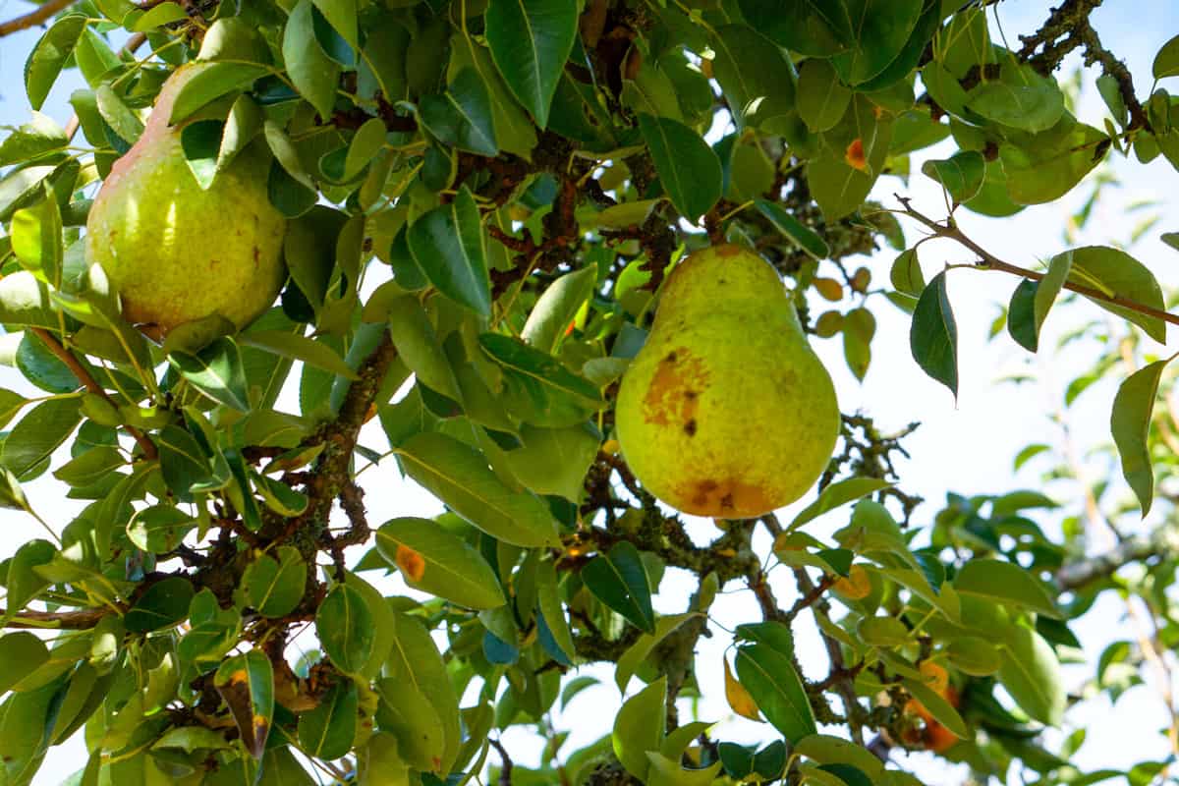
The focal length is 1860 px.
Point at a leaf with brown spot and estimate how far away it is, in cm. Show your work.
Location: (249, 697)
Endpoints: (242, 654), (259, 757)
Apparent span = √((259 - 242)² + (757 - 654)²) = 104 px
Actual span ≈ 3.7 cm
Distance from the camera = focal length × actual span / apparent span = 1860 × 3.7 / 104 = 66.2 cm
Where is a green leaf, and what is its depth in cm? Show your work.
Location: (476, 490)
Endpoints: (405, 441), (552, 542)
Apparent span = √((552 - 405)² + (542 - 441)²) = 178 px
Actual span ≈ 6.8 cm
Distance from the camera = focal length × actual span / apparent span = 1860 × 6.8 / 178 = 71.1 cm
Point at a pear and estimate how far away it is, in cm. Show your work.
Location: (725, 394)
Endpoints: (720, 246), (730, 516)
Apparent span = √((730 - 720)² + (516 - 246)²) = 270 px
Actual span ≈ 10.1 cm
Distance from the camera = focal length × actual span / apparent span = 1860 × 10.1 / 270 = 69.6 cm
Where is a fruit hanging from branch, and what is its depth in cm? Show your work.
Location: (185, 231)
Endpoints: (157, 99), (237, 328)
Apparent span = √((237 - 157)² + (328 - 99)²) = 243 px
Actual span ≈ 8.7 cm
Distance from the camera = focal length × actual span / apparent span = 1860 × 8.7 / 243 = 66.6 cm
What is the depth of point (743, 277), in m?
0.74
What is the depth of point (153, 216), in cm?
65.8
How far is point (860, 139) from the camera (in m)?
0.74
